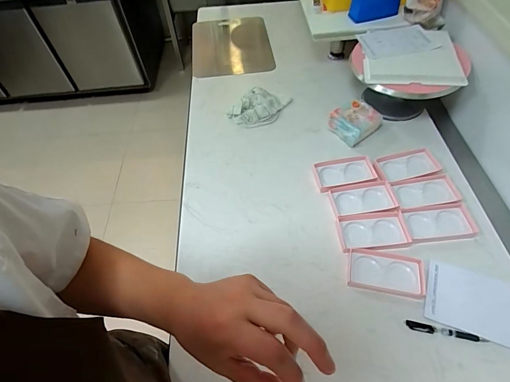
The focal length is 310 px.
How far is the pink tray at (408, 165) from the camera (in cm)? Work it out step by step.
Endpoints: (377, 173), (436, 160)
Real size ≈ 15.6 cm
Size in pixels = √((436 - 377)² + (173 - 160)²) = 60 px
Depth = focal length × real size / size in pixels = 310 × 15.6 / 60 = 80.6 cm
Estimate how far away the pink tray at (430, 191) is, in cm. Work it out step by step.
Endpoints: (395, 198), (455, 186)
Real size ≈ 14.8 cm
Size in pixels = √((455 - 395)² + (198 - 186)²) = 61 px
Depth = focal length × real size / size in pixels = 310 × 14.8 / 61 = 75.2 cm
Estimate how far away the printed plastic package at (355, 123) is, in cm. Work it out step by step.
Endpoints: (336, 135), (370, 106)
Real size ≈ 12.8 cm
Size in pixels = √((370 - 336)² + (135 - 106)²) = 45 px
Depth = focal length × real size / size in pixels = 310 × 12.8 / 45 = 88.2 cm
